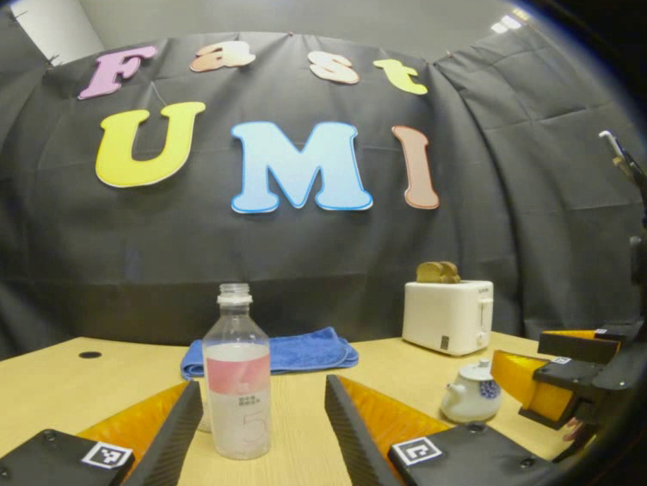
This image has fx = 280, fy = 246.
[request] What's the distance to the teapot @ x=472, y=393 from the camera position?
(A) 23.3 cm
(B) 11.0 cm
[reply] A
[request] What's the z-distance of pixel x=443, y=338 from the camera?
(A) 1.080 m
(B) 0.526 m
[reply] B
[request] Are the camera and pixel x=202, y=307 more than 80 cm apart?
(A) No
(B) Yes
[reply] A
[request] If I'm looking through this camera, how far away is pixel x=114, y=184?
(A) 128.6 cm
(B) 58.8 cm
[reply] B
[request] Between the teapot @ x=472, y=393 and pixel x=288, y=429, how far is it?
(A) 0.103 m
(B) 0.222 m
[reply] B
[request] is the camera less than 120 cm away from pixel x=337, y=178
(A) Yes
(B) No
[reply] A
